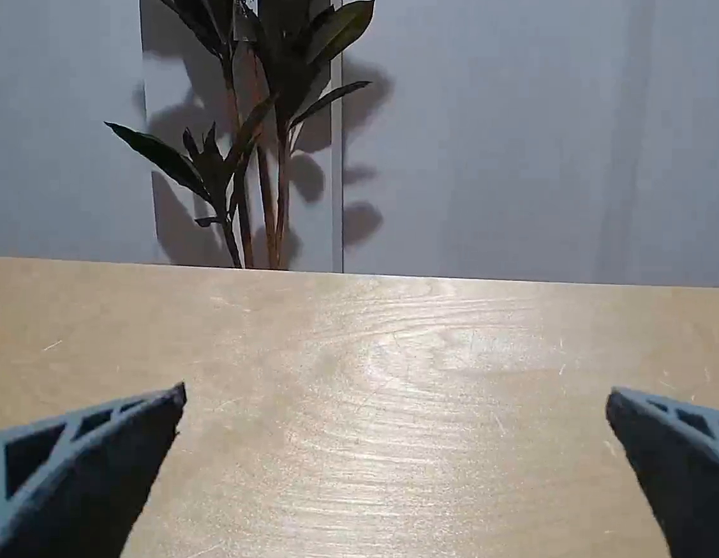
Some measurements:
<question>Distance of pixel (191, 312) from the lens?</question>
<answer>The camera is 41.8 centimeters from pixel (191, 312).</answer>
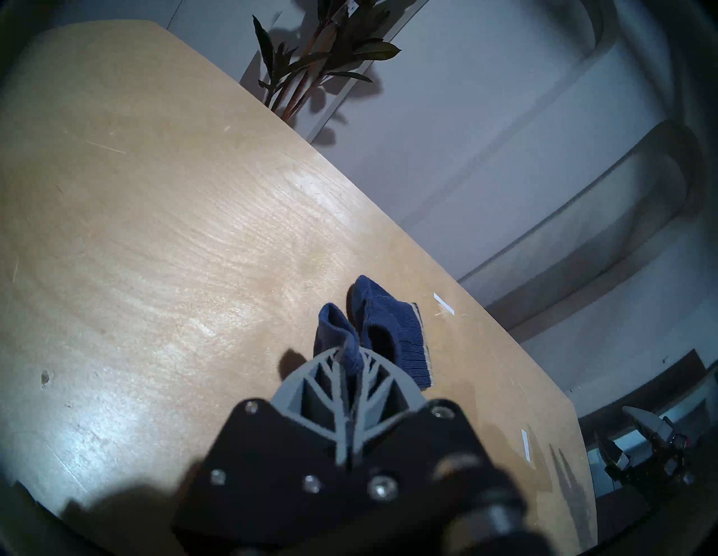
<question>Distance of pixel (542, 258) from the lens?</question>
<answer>The camera is 179.3 centimeters from pixel (542, 258).</answer>
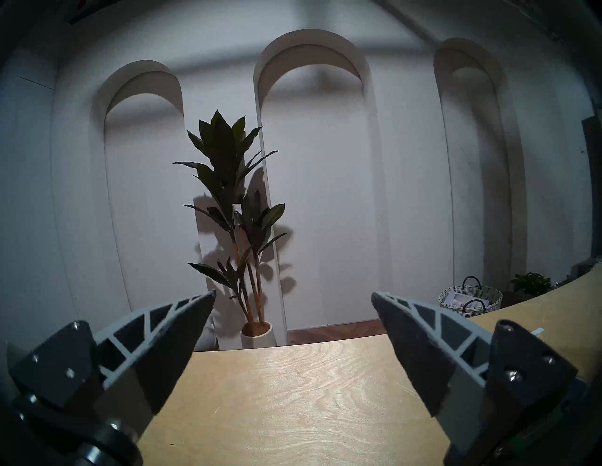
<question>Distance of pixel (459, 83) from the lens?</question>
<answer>The camera is 163.0 centimeters from pixel (459, 83).</answer>
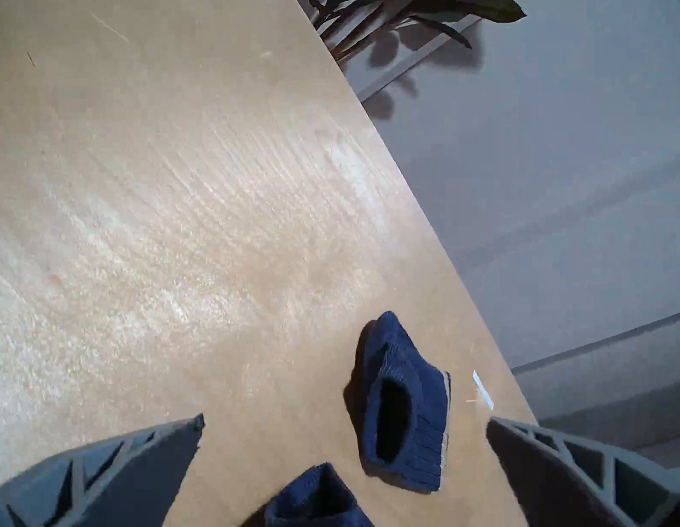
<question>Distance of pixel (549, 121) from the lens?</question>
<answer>The camera is 154.3 centimeters from pixel (549, 121).</answer>
